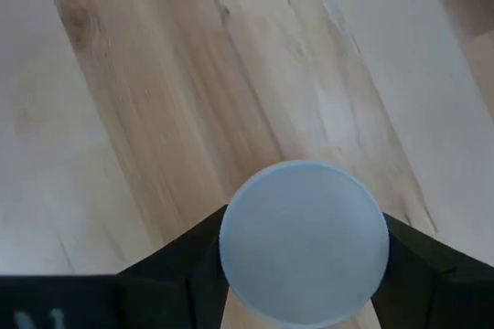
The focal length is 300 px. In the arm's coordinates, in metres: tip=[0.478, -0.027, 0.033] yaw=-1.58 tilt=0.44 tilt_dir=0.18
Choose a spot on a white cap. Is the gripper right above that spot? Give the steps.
White cap: pixel (303, 241)
Spot straight below the gripper: (293, 217)
Gap right in the image ≈ 0.002 m
Gap up in the image ≈ -0.002 m
Image right, in the arm's axes = (cos(yaw), sin(yaw)) = (cos(-1.58), sin(-1.58)) = (-0.009, -1.000)
Image up, in the arm's axes = (-sin(yaw), cos(yaw)) = (1.000, -0.009)
Move = gap right × image right + gap up × image up = 0.002 × (-0.009, -1.000) + (-0.002) × (1.000, -0.009) = (-0.002, -0.002) m
New position = tip + move = (0.478, -0.027) + (-0.002, -0.002) = (0.476, -0.029) m
Length of the move = √((-0.002)² + (-0.002)²) = 0.003 m
Lined up (within 0.02 m)? 0.003 < 0.02, so yes
